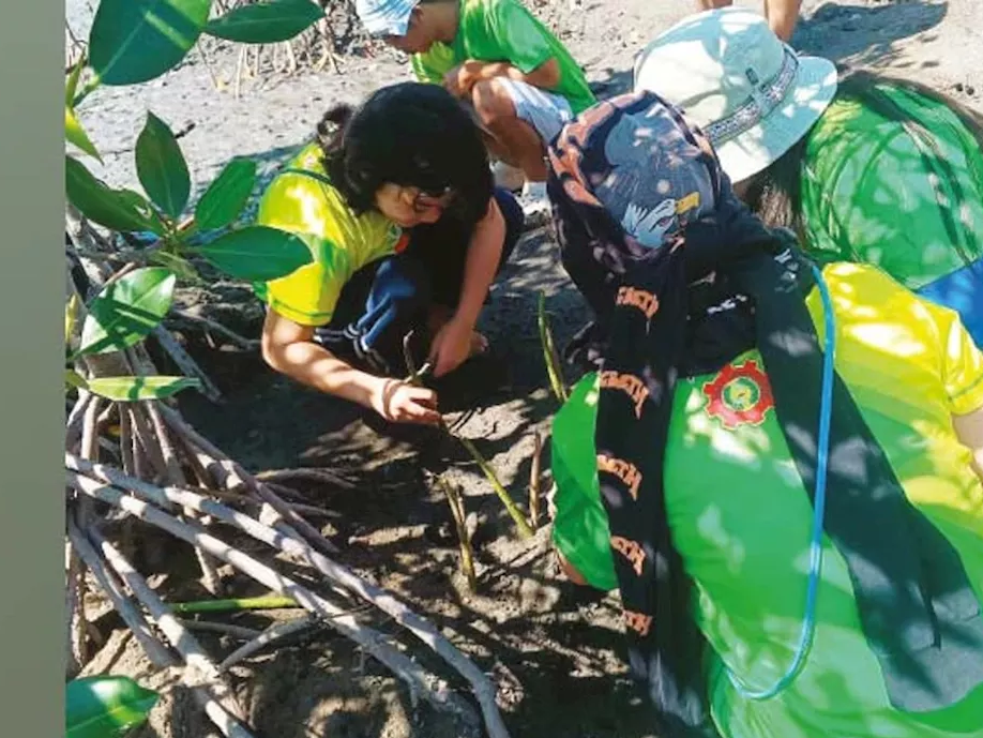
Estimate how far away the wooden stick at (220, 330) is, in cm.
192.6
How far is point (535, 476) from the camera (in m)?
1.764
